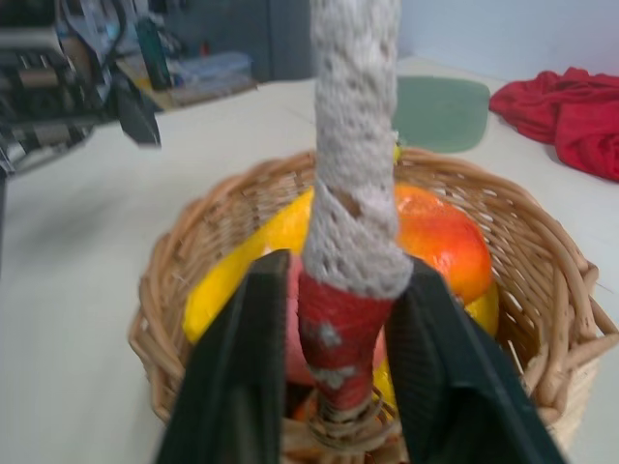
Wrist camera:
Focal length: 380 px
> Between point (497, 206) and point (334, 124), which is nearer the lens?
It's point (334, 124).
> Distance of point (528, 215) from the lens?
Looks like 0.197 meters.
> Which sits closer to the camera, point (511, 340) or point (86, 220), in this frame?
Point (511, 340) is in front.
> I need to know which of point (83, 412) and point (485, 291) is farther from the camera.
Point (83, 412) is further.
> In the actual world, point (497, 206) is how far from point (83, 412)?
Around 0.268 meters.
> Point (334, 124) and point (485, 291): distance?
Straight line: 0.151 meters.
